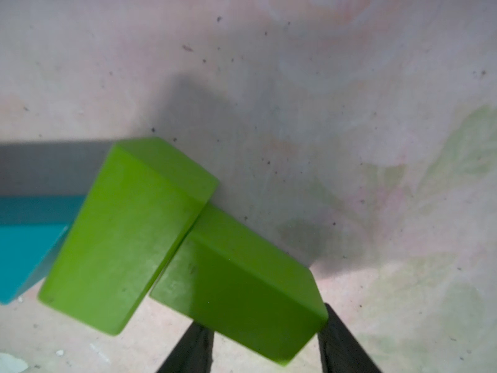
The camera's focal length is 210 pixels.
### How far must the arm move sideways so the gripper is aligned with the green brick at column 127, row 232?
left: 4.2 cm

